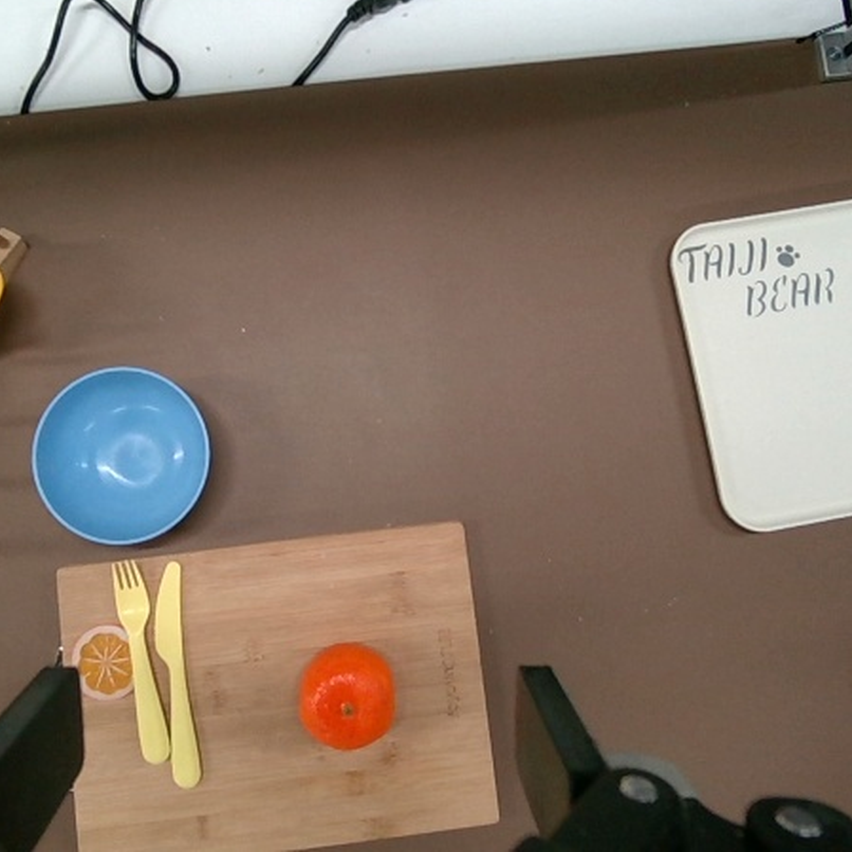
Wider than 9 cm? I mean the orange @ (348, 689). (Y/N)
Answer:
N
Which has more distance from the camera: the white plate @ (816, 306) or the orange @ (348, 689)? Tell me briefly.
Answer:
Looks like the white plate.
